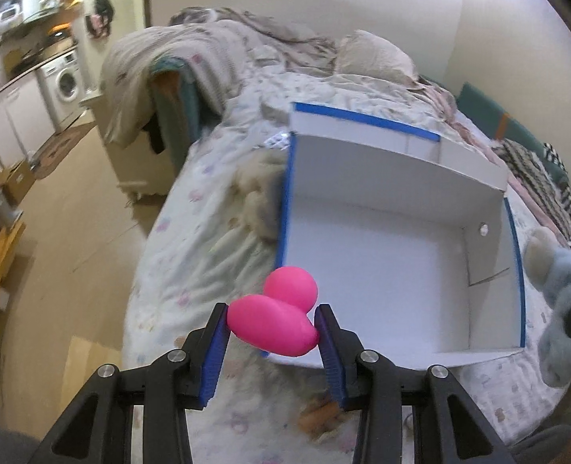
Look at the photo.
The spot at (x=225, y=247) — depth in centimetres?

34.4

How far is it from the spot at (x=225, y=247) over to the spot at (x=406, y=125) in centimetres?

44.5

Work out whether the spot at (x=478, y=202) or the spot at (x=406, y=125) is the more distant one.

spot at (x=406, y=125)

